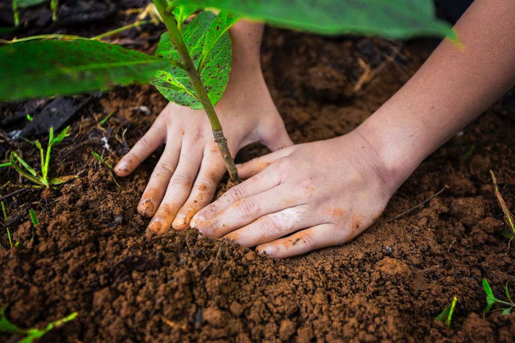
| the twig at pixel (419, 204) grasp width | 0.2 cm |
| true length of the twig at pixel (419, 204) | 6.0 cm |
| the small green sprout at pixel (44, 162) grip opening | 4.7 cm |
